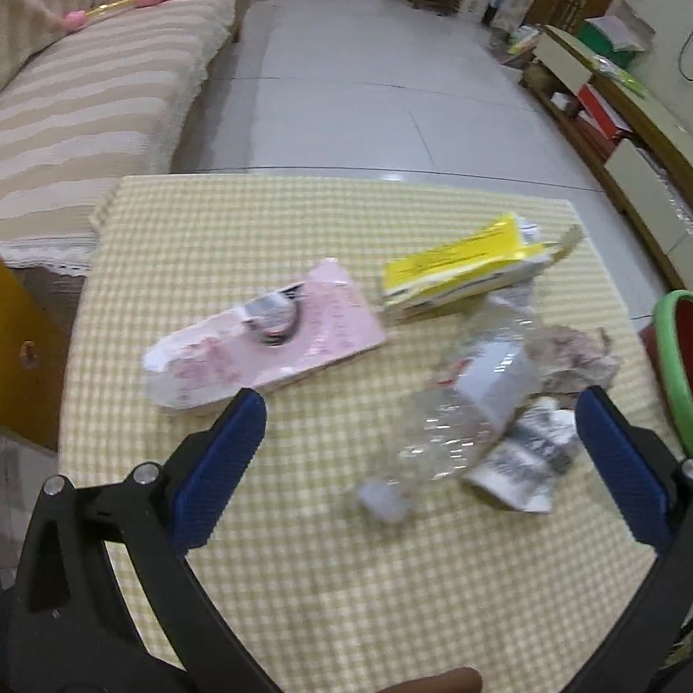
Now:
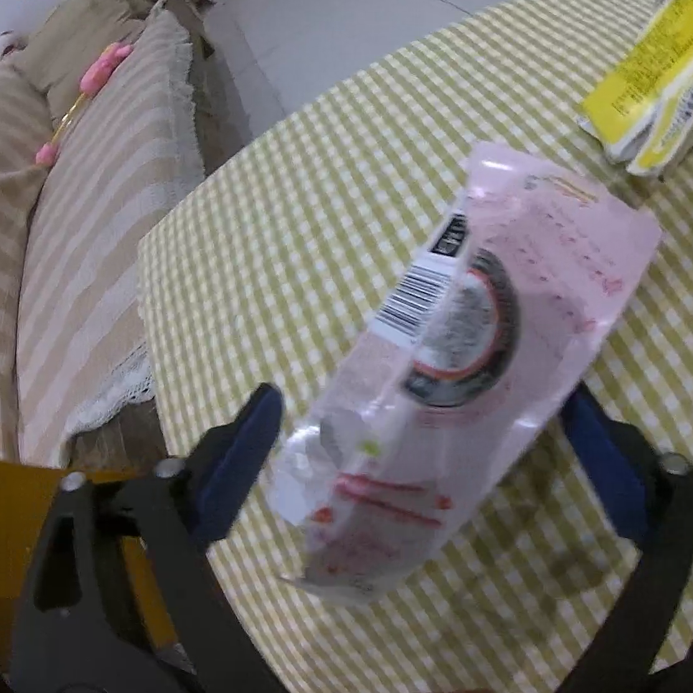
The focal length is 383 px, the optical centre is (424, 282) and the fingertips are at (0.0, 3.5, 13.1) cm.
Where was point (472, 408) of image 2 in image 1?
[265, 348]
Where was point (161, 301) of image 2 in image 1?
[117, 225]
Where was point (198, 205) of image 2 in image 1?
[171, 188]
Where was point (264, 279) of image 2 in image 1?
[184, 255]
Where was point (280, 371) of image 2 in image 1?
[167, 303]
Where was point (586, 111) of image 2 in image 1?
[388, 269]
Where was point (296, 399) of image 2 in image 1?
[167, 321]
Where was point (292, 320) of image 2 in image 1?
[186, 284]
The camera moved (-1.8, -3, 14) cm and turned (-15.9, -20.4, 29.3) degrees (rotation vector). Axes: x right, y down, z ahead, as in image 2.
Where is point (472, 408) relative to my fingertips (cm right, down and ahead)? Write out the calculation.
Same point in image 1: (265, 348)
Lens distortion: too large to triangulate
Depth by eye ≈ 9.1 cm
Right of the camera = (x - centre x) · depth / focal length = (472 - 424) · 9.1 / 383 = 1.1 cm
Down from the camera = (y - centre y) · depth / focal length = (408 - 282) · 9.1 / 383 = 3.0 cm
From the fingertips = (right, down, depth) - fingertips = (1.1, 3.0, 9.1) - (0.0, 3.5, 13.1) = (1.1, -0.5, -4.0) cm
Between the fingers? maybe
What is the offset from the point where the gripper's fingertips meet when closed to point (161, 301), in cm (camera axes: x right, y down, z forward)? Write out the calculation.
Same point in image 1: (117, 225)
Lens distortion: too large to triangulate
Depth by eye ≈ 19.9 cm
Right of the camera ≈ -16.5 cm
Down from the camera ≈ 1.2 cm
From the fingertips = (right, down, depth) - fingertips = (-16.5, 1.2, 19.9) - (0.0, 3.5, 13.1) = (-16.5, -2.3, 6.8) cm
Between the fingers? no
